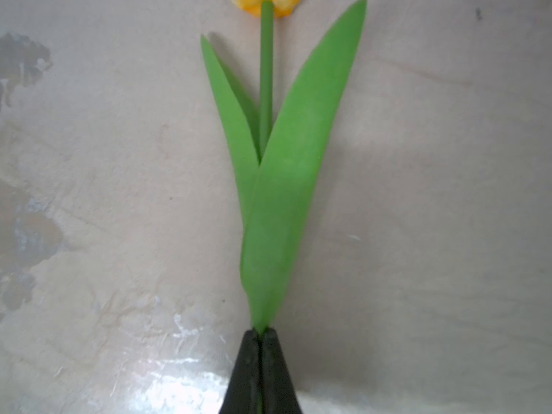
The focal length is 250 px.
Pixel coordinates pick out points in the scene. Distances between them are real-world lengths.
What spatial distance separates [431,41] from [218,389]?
0.164 m

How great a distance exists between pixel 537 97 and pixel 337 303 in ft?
0.357

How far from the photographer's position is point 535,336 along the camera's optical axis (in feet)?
0.329

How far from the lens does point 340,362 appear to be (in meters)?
0.103

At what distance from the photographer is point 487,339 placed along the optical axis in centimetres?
10.1

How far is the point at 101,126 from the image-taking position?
113mm

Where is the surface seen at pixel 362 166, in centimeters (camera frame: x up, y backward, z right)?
(1.6, -10.6, 3.6)

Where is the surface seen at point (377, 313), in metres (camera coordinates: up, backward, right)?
(-0.040, -0.103, 0.041)

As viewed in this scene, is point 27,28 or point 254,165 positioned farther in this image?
point 27,28

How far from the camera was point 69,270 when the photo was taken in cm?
11.1

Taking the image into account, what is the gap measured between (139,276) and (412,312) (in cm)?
11.7

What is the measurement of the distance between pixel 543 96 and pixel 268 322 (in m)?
0.135

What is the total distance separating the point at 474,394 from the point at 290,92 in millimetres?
128

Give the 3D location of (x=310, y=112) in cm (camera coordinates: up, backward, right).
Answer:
(3.2, -8.9, 1.2)

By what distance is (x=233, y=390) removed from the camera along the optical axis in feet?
0.216

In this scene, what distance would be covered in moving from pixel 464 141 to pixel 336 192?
0.054 meters

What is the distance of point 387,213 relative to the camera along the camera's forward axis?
0.344 ft

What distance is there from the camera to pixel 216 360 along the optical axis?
10.5 cm

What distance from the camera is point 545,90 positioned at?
0.341 feet
